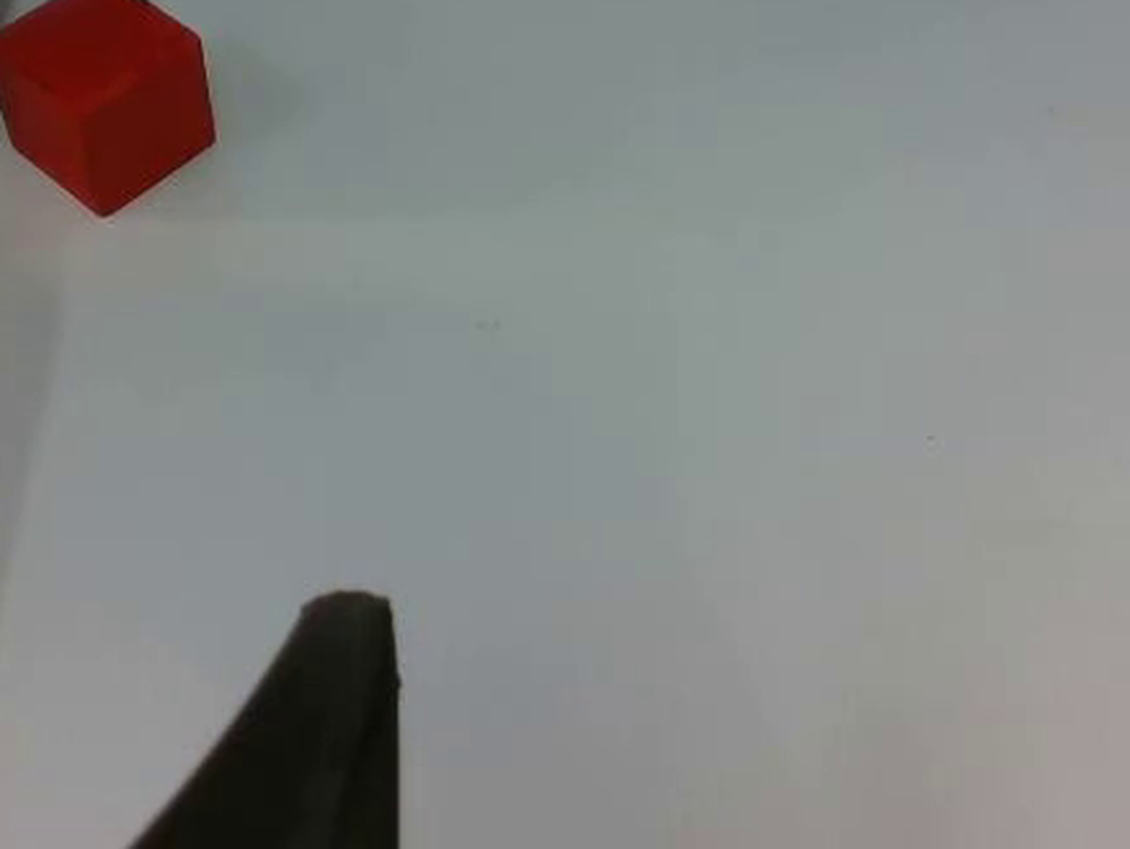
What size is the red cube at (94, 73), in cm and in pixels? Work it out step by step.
Actual size ≈ 6.6 cm
Endpoints: (47, 3), (163, 176)
Apparent size = √((163 - 47)² + (176 - 3)²) = 208 px
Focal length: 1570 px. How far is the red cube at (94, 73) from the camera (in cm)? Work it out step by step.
Distance from the camera = focal length × actual size / apparent size = 1570 × 6.6 / 208 = 49.8 cm
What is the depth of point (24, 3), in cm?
58.3
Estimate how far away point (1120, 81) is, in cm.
55.8
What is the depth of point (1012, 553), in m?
0.44
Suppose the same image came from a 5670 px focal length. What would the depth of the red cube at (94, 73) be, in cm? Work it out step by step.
Distance from the camera = focal length × actual size / apparent size = 5670 × 6.6 / 208 = 179.9 cm
